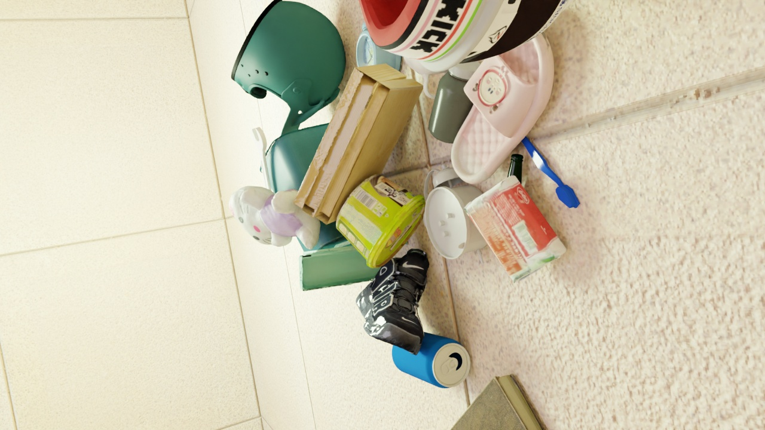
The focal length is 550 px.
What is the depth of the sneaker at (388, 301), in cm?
91.8
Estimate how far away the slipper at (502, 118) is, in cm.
67.5
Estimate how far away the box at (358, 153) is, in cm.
88.5
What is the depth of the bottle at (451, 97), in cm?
74.9
